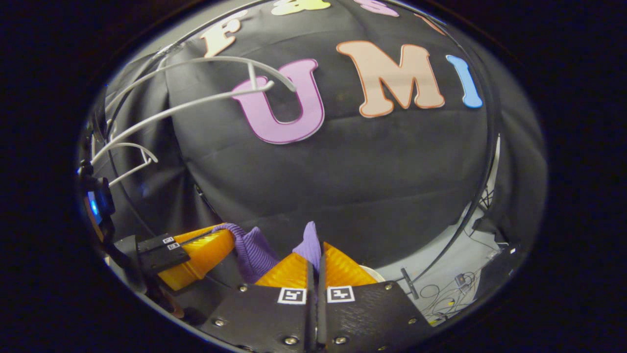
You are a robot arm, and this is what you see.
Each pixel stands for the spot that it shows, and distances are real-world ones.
Input: Give me the direct distance from the spot at pixel column 182, row 194 to the spot at pixel column 425, row 138.
Output: 901 mm
Input: Compute the depth of the spot at pixel column 302, row 202 in camera coordinates.
Output: 561 mm
Input: the depth at the spot at pixel column 284, row 150?
Output: 481 mm
Input: How much distance separates the camera from the spot at pixel column 212, row 162?
Output: 468 mm
Input: How far is the spot at pixel column 425, row 138 from me, looking through this camera?
Output: 415 mm
Input: What's the camera depth reading for the spot at pixel column 415, row 157?
Output: 450 mm
